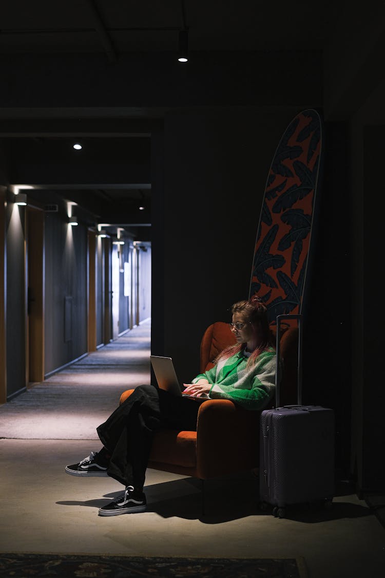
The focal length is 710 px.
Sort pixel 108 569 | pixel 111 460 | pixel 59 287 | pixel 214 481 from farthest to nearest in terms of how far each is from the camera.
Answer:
pixel 59 287
pixel 214 481
pixel 111 460
pixel 108 569

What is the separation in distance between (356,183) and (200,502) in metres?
2.22

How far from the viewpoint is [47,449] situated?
5.59 metres

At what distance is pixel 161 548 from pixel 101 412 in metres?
3.86

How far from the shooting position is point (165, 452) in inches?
157

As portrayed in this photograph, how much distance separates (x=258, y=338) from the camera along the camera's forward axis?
429 cm

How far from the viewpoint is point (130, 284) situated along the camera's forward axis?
879 inches

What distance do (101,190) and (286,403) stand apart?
8830 mm

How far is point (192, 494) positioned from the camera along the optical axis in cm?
442

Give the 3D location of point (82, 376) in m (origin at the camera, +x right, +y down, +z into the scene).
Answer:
(-1.58, 1.26, 10.21)

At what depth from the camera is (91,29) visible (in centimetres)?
480

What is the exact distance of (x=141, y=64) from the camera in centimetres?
518

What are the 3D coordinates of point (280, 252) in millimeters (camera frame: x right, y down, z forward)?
(597, -252, 4840)

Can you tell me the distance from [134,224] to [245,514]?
35.7 ft

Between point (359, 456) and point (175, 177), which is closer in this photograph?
point (359, 456)

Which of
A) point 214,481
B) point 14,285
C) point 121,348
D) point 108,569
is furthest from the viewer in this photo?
point 121,348

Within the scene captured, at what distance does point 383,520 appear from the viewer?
3.84 metres

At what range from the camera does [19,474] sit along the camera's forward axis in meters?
4.87

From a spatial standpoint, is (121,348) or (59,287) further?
(121,348)

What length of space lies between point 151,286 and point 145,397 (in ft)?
5.73

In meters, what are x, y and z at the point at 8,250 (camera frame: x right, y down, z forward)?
(-2.11, -0.44, 8.15)

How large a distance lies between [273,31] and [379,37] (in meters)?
1.54

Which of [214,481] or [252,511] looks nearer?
[252,511]
